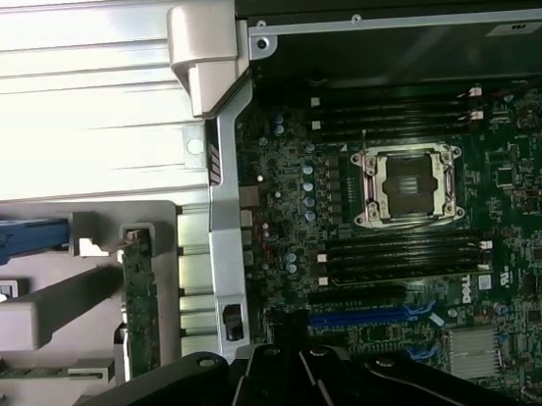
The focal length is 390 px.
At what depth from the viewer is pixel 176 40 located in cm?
20.2

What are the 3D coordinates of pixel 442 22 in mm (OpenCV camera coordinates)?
(92, -97, 209)

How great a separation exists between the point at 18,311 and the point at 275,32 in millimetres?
215

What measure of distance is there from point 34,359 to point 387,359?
374mm

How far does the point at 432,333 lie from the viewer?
0.355 m

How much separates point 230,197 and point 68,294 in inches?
5.86

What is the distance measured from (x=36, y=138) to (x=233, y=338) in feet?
0.963

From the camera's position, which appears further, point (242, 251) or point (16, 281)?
point (16, 281)

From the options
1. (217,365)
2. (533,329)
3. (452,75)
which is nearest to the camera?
(217,365)

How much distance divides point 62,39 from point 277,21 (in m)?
0.264

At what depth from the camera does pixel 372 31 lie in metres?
0.212

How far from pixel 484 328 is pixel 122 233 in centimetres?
33.5

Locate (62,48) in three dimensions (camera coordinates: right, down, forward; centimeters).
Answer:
(-19.8, -14.7, 36.4)

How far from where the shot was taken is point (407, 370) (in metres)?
0.099

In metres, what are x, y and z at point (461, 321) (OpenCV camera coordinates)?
(0.177, 0.110, 0.356)

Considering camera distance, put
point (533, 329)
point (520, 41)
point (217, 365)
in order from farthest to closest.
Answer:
point (533, 329) → point (520, 41) → point (217, 365)

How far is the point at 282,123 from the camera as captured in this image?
1.141 ft

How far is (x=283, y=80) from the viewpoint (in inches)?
12.42

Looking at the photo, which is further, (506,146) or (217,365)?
(506,146)

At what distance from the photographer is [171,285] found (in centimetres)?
36.3

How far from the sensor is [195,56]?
0.655ft

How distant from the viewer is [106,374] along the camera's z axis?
336 millimetres

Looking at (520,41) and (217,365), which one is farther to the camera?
(520,41)
